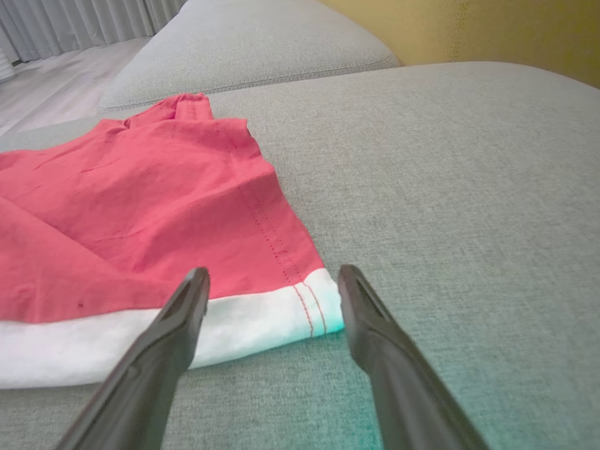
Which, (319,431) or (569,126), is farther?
(569,126)

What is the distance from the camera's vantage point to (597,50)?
0.52 m

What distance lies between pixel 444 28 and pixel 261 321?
1.822ft

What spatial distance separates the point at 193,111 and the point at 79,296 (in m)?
0.16

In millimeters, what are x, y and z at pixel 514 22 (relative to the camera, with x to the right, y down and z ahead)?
(297, -281, 482)

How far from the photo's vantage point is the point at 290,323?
4.88 inches

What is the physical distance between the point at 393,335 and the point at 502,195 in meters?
0.14

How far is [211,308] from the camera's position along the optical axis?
12.9cm

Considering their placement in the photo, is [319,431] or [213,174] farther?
[213,174]

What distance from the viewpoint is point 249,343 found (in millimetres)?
121

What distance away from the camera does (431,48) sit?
54.1cm

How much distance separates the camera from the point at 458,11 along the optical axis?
48.6 centimetres

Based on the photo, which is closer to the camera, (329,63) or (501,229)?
(501,229)

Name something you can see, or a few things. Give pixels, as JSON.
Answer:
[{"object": "white band", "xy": [68, 347]}]

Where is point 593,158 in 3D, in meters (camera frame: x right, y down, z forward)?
(0.181, -0.041, 0.212)

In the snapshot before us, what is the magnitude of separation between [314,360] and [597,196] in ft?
0.59

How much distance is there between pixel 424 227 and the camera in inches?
6.63

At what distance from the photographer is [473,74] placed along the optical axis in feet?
1.14
